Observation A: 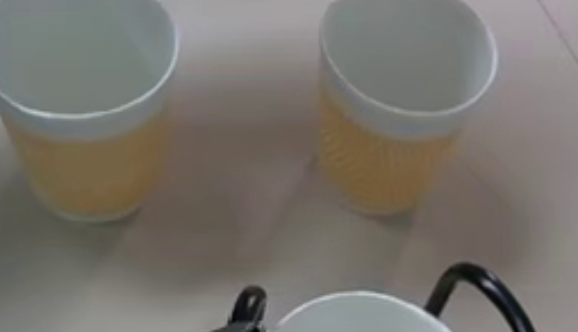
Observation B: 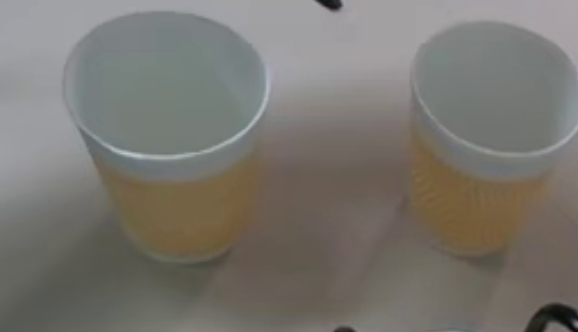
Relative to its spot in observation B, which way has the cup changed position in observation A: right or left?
left
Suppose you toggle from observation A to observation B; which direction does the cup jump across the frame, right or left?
right
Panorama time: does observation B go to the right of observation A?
no
